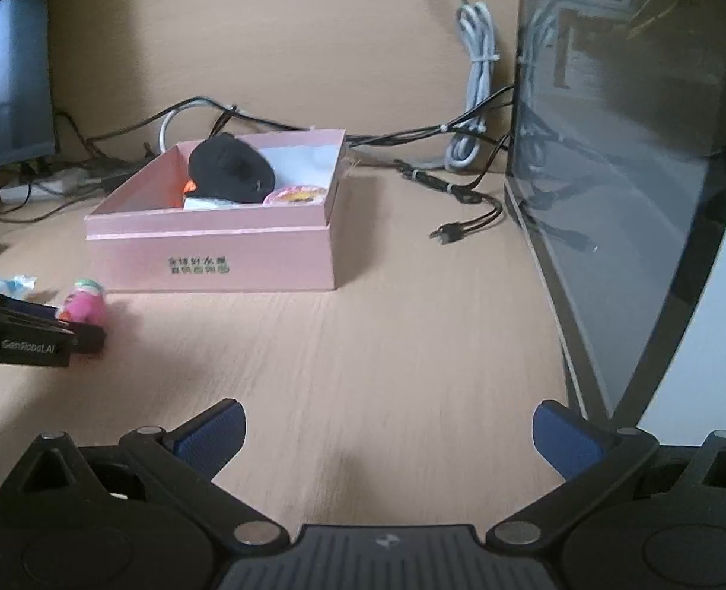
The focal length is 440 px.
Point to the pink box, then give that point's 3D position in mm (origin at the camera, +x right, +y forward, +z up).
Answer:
[216,253], at (-106, 305, 30)

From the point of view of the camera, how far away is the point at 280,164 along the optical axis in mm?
462

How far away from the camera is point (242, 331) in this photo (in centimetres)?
28.8

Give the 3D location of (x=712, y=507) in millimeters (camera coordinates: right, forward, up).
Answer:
(56, 48, -34)

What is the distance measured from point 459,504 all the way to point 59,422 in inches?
9.39

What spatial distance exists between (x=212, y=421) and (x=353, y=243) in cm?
28.6

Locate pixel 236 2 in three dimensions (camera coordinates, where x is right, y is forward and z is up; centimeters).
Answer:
(-16.0, 44.1, 35.9)

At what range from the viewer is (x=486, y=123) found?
0.472 m

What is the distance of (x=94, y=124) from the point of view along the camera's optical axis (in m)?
0.545

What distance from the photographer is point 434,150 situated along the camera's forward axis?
0.507 m

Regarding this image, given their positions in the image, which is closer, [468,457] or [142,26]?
[468,457]

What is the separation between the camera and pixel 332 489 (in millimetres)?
190

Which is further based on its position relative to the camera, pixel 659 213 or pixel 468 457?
pixel 468 457

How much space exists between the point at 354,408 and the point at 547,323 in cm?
14.7

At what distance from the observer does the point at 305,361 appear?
0.866ft

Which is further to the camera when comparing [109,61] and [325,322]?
[109,61]

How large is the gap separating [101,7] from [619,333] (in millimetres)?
701

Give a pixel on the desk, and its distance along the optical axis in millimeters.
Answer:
[382,348], 270 millimeters

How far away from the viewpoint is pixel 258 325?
0.294 metres

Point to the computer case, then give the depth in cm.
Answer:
(678, 194), 12.6 cm
